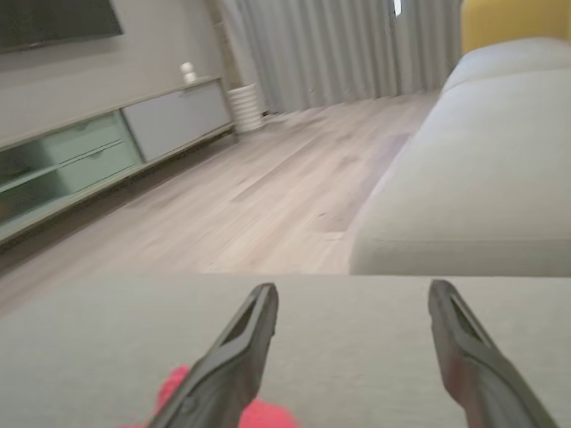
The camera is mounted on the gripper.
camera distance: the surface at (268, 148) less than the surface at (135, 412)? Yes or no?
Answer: no
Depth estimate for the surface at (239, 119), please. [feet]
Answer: That's 11.1 feet.
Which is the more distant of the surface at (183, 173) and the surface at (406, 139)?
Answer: The surface at (183, 173) sits farther back.
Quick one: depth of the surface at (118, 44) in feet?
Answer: It's about 9.1 feet away.
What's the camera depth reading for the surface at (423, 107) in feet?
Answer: The depth is 8.9 feet.
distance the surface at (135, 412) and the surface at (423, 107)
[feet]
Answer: 9.2 feet or so.
